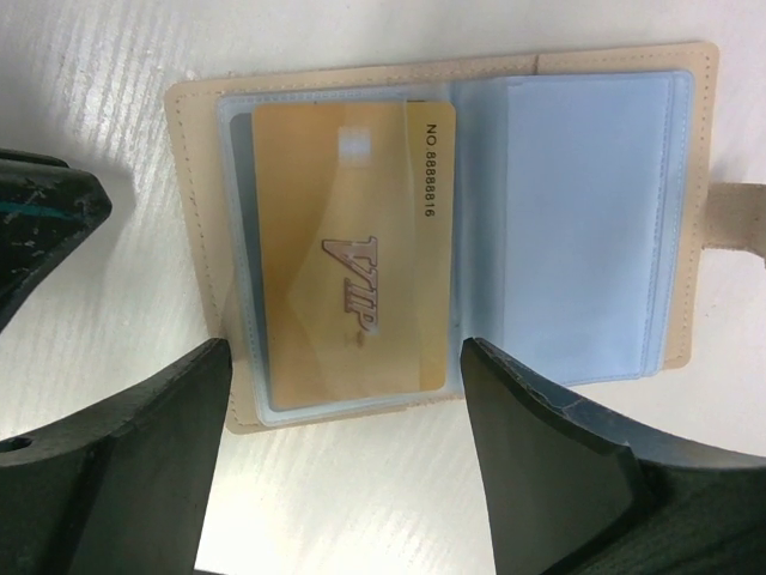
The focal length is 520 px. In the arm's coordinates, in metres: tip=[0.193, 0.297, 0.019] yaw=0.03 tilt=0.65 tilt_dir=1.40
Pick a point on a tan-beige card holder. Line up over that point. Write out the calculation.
Tan-beige card holder: pixel (351, 282)
Where the gripper would land: (344, 345)
Offset right in the picture ≈ 0.002 m
Offset up in the picture ≈ 0.019 m
Picture right, in the arm's axes = (cos(yaw), sin(yaw)) = (cos(0.03), sin(0.03)) = (1.000, 0.030)
Picture up, in the arm's axes = (-sin(yaw), cos(yaw)) = (-0.030, 1.000)
Move = offset right × picture right + offset up × picture up = 0.002 × (1.000, 0.030) + 0.019 × (-0.030, 1.000) = (0.001, 0.019) m
Goal = tip + move = (0.193, 0.297) + (0.001, 0.019) = (0.194, 0.316) m
Length of the move = √(0.001² + 0.019²) = 0.019 m
Already lined up (within 0.02 m)? 0.019 < 0.02, so yes
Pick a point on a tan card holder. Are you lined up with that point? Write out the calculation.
Tan card holder: pixel (739, 215)
Where the gripper would land: (344, 345)
Offset right in the picture ≈ 0.131 m
Offset up in the picture ≈ 0.035 m
Picture right, in the arm's axes = (cos(yaw), sin(yaw)) = (cos(0.03), sin(0.03)) = (1.000, 0.030)
Picture up, in the arm's axes = (-sin(yaw), cos(yaw)) = (-0.030, 1.000)
Move = offset right × picture right + offset up × picture up = 0.131 × (1.000, 0.030) + 0.035 × (-0.030, 1.000) = (0.130, 0.039) m
Goal = tip + move = (0.193, 0.297) + (0.130, 0.039) = (0.323, 0.336) m
Length of the move = √(0.130² + 0.039²) = 0.136 m
Lined up (within 0.02 m)? 0.136 ≥ 0.02, so no
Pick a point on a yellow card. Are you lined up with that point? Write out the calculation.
Yellow card: pixel (354, 158)
Where the gripper would land: (344, 345)
Offset right in the picture ≈ 0.003 m
Offset up in the picture ≈ 0.053 m
Picture right, in the arm's axes = (cos(yaw), sin(yaw)) = (cos(0.03), sin(0.03)) = (1.000, 0.030)
Picture up, in the arm's axes = (-sin(yaw), cos(yaw)) = (-0.030, 1.000)
Move = offset right × picture right + offset up × picture up = 0.003 × (1.000, 0.030) + 0.053 × (-0.030, 1.000) = (0.001, 0.053) m
Goal = tip + move = (0.193, 0.297) + (0.001, 0.053) = (0.194, 0.350) m
Length of the move = √(0.001² + 0.053²) = 0.053 m
Lined up (within 0.02 m)? 0.053 ≥ 0.02, so no
